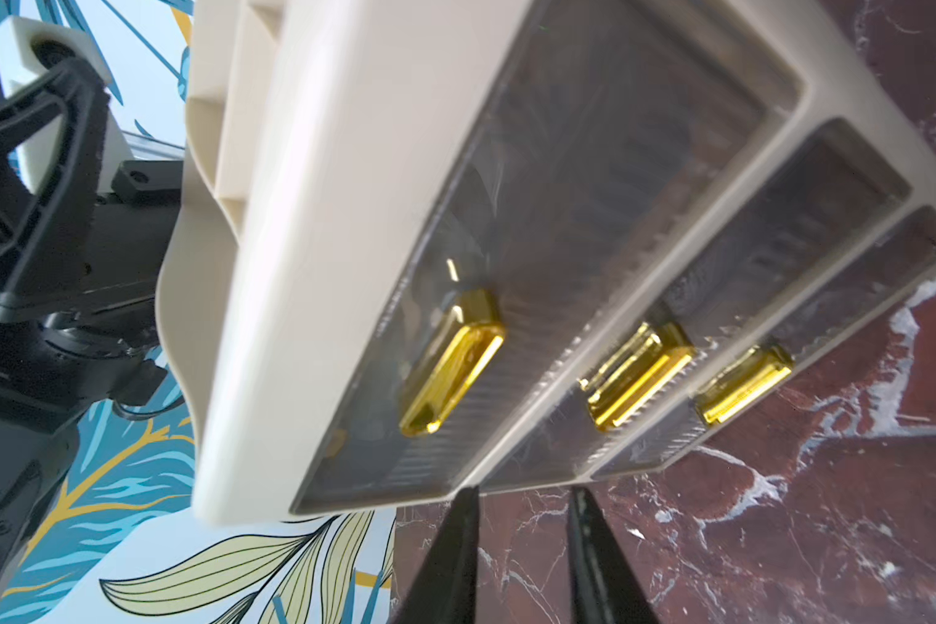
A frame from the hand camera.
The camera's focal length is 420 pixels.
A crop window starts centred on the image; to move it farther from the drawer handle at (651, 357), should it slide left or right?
left
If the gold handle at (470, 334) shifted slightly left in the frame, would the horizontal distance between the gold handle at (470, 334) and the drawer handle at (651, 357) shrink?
no
